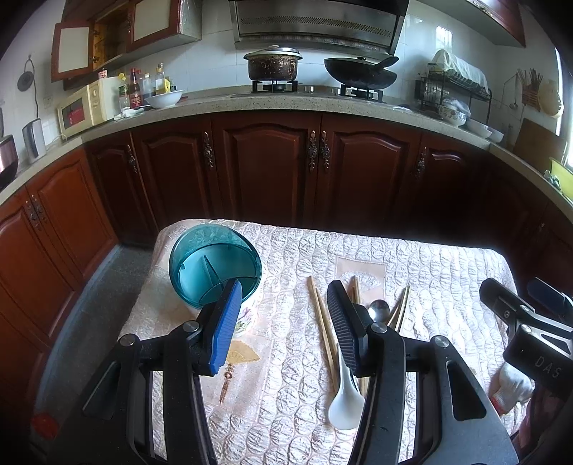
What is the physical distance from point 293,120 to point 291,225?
45.5cm

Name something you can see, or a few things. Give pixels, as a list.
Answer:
- cream microwave [83, 106]

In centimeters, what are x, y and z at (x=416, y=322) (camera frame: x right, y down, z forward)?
(23.8, 15.9, 31.9)

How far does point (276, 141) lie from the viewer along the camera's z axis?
75.1 cm

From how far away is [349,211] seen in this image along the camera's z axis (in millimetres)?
906

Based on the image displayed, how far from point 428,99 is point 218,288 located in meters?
1.43

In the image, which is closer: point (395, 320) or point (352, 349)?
point (352, 349)

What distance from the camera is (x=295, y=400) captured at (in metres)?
0.23

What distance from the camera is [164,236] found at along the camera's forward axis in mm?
469

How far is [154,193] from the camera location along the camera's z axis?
36.24 inches

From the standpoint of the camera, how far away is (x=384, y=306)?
33.7 cm

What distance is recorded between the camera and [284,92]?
755mm

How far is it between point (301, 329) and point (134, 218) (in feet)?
3.71

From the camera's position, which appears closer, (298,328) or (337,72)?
(298,328)

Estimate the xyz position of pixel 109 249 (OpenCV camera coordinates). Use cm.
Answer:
(-110.1, 10.0, 107.3)

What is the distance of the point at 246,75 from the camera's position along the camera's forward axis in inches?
40.32

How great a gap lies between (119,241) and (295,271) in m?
1.33

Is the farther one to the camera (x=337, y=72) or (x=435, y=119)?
(x=337, y=72)
